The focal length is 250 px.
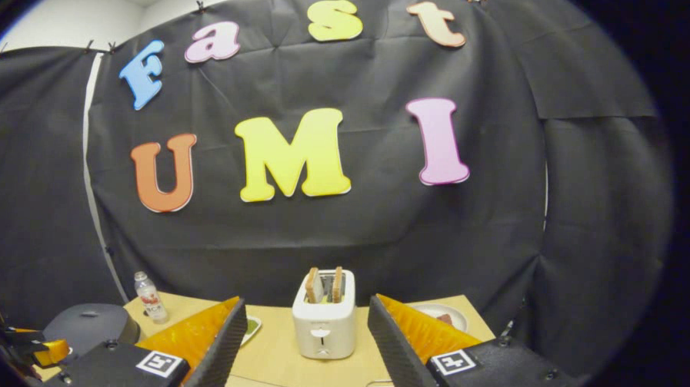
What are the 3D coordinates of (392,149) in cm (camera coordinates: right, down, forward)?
(15.3, -15.7, 75.8)

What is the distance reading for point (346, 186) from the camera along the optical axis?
2.490 feet

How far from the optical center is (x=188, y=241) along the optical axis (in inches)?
28.58

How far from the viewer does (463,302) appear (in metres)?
0.585

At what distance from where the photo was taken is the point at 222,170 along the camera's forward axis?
739 millimetres

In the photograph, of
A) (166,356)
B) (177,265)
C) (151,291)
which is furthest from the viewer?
(177,265)

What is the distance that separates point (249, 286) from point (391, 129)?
759mm

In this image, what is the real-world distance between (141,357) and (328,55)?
0.948m

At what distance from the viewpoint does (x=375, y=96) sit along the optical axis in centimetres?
76.9

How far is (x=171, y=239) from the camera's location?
0.719 metres

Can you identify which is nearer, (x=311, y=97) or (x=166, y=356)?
(x=166, y=356)

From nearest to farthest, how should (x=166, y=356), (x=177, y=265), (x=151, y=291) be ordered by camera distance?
(x=166, y=356)
(x=151, y=291)
(x=177, y=265)

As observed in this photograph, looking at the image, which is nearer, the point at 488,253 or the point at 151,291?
the point at 151,291

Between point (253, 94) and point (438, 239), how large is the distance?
2.698 ft

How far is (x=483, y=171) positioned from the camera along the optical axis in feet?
2.463

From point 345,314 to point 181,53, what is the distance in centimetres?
116.6

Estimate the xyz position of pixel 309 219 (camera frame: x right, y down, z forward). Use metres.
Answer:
(-0.108, 0.090, 0.751)

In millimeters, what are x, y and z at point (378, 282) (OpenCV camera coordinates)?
(116, 325, 752)

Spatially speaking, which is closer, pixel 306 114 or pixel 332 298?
pixel 332 298

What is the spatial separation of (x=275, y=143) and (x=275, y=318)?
61.2 cm

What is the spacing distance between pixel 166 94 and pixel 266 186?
0.595 m

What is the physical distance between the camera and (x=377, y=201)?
2.465 ft

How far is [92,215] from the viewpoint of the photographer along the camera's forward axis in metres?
0.591
